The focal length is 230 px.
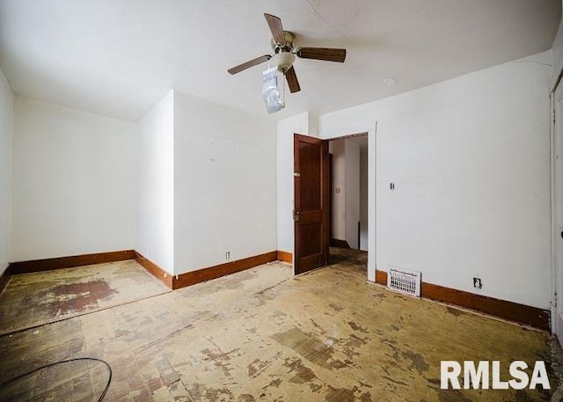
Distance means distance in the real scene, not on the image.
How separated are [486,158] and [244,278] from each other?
11.5 feet

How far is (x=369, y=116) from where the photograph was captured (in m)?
3.59

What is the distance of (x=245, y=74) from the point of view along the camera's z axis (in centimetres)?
280

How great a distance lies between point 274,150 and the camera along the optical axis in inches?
185

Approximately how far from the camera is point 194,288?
3.30m

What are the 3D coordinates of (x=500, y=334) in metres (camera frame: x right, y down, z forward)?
(2.07, 1.26, 2.19)

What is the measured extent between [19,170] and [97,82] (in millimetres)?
2212

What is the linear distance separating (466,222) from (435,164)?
0.79m

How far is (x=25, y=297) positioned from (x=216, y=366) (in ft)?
9.69

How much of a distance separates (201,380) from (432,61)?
3623mm

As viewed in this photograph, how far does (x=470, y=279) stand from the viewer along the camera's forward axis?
2703 millimetres

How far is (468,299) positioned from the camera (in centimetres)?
269

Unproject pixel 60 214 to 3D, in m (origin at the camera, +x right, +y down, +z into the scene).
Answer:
(-3.92, 0.23, 4.13)

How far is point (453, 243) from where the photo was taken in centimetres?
282

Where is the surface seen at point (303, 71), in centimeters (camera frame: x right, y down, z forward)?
(26, -151, 271)

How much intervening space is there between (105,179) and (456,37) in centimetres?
569

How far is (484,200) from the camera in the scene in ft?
8.63

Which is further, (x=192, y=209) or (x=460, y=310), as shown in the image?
(x=192, y=209)

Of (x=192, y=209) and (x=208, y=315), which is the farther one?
(x=192, y=209)

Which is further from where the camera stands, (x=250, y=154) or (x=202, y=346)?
(x=250, y=154)

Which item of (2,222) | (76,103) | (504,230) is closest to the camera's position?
(504,230)

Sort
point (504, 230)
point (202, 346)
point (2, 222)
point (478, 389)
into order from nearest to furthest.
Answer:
point (478, 389), point (202, 346), point (504, 230), point (2, 222)

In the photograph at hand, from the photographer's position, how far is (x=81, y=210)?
4.32 m
